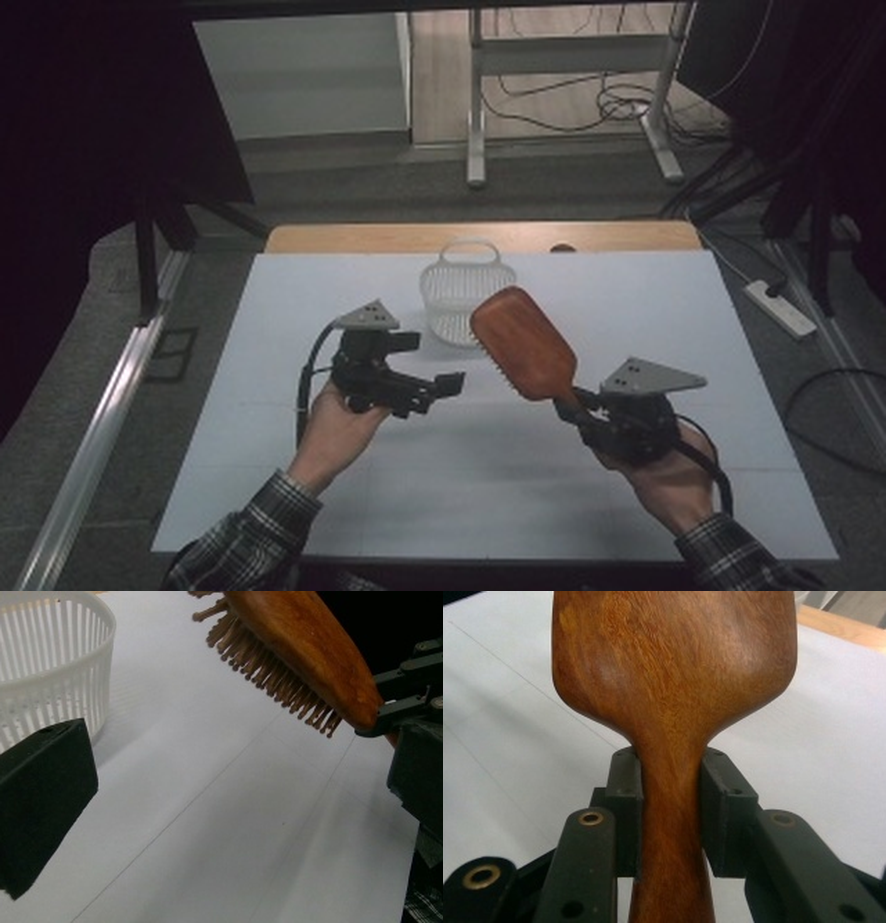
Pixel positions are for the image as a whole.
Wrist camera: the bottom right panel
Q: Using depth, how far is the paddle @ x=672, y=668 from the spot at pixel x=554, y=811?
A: 18.0 cm.
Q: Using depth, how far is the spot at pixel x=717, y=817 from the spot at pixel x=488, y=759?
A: 24.4 cm.
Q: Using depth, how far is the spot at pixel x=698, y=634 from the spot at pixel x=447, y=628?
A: 44.3 cm.
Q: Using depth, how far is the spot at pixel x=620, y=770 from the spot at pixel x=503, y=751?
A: 21.8 cm.
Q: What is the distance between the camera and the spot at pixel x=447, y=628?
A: 37.7 cm.
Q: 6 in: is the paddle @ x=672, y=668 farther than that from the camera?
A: No.
